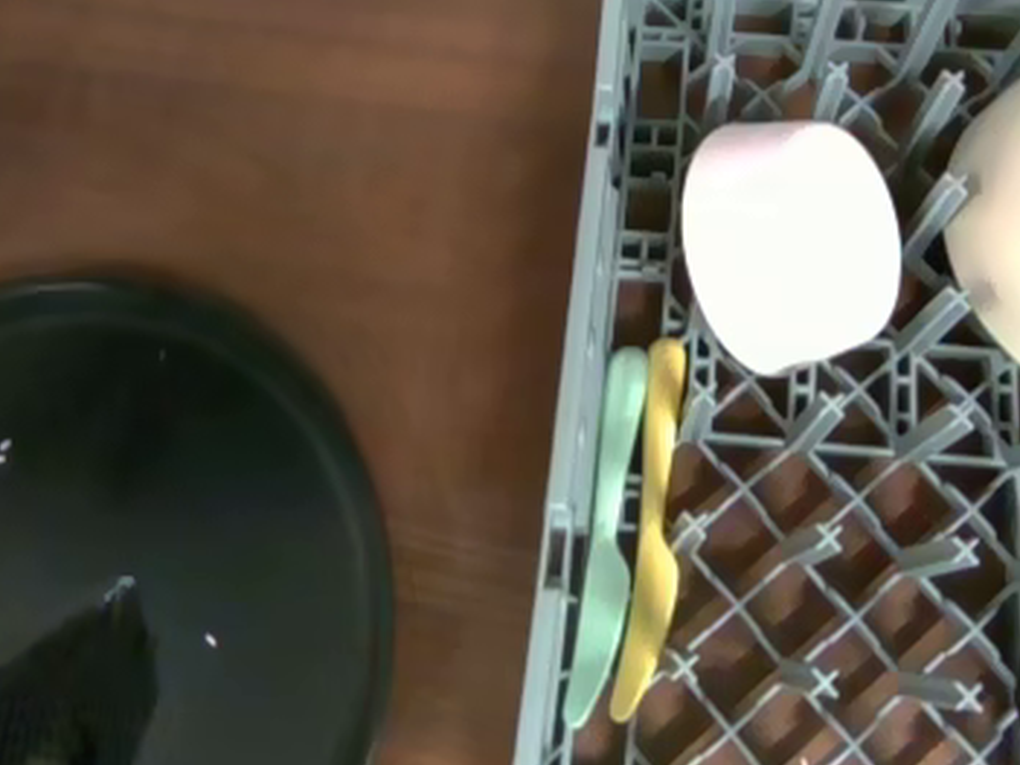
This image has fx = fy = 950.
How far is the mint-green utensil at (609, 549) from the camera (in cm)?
42.8
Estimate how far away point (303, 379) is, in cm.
48.4
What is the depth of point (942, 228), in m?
0.454
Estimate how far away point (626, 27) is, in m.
0.483
